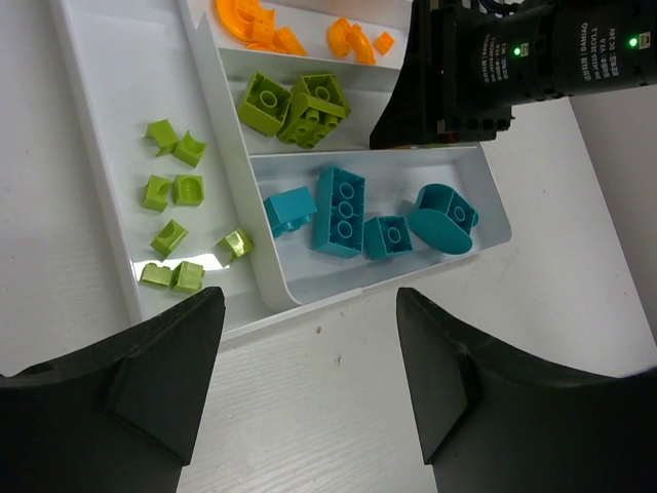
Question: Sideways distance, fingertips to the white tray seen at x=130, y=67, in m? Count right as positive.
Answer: -0.126

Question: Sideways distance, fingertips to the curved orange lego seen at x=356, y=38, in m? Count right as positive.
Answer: 0.032

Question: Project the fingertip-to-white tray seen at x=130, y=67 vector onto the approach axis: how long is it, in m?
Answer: 0.180

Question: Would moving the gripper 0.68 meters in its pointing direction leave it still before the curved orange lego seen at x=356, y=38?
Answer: No

